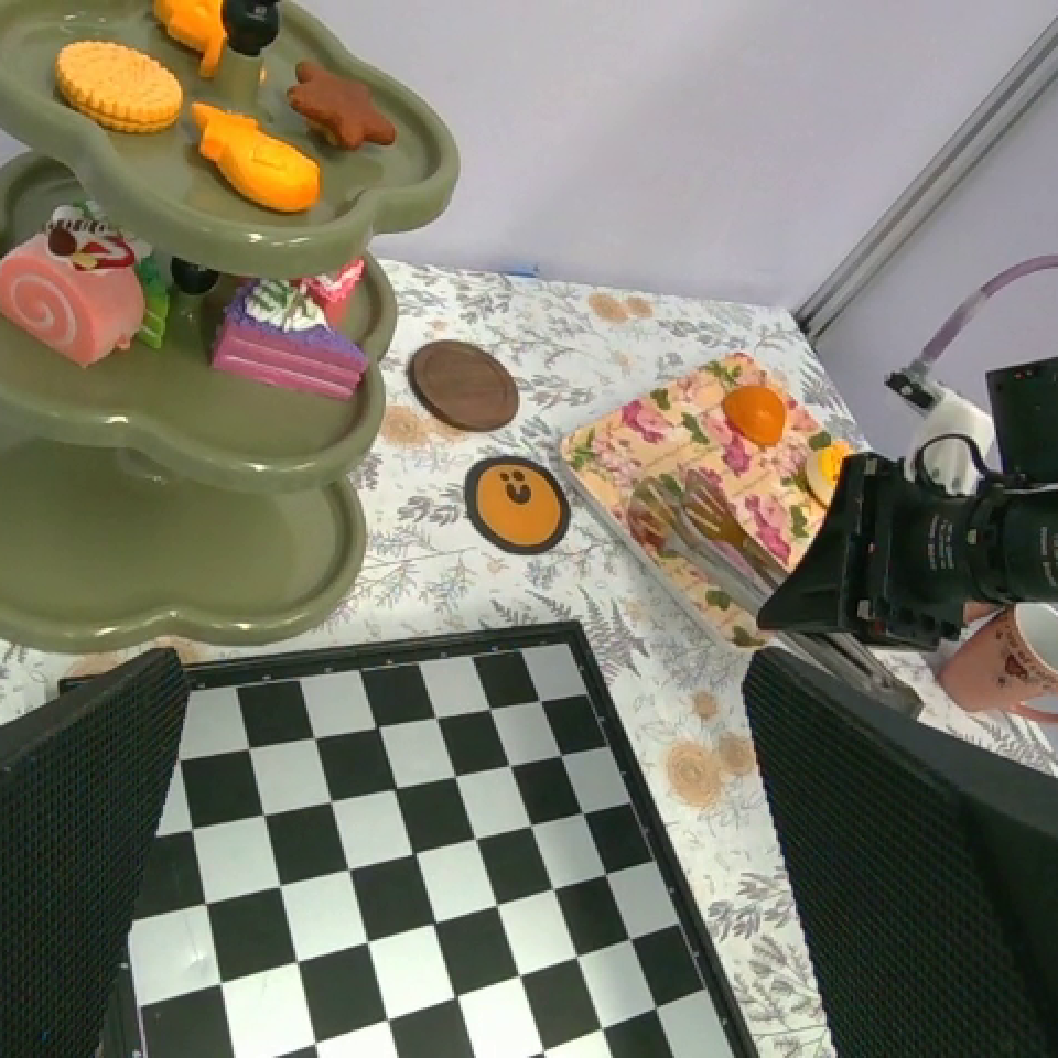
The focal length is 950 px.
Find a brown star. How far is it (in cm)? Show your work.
Location: (331, 100)
Endpoints: (297, 69), (383, 144)
Apparent size = sqrt((383 - 297)**2 + (144 - 69)**2) = 114 px
Physical size ~ 5.1 cm
Depth = focal length * physical size / apparent size = 950 * 5.1 / 114 = 42.5 cm
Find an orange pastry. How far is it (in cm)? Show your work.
Location: (274, 175)
Endpoints: (194, 120), (314, 202)
Apparent size = sqrt((314 - 194)**2 + (202 - 120)**2) = 145 px
Physical size ~ 6.0 cm
Depth = focal length * physical size / apparent size = 950 * 6.0 / 145 = 39.3 cm
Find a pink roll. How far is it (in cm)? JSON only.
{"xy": [78, 309], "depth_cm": 41.1}
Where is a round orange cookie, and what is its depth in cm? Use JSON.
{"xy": [117, 87], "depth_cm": 36.4}
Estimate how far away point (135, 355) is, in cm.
44.7
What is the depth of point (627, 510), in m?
0.721
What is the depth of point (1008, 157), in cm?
85.7
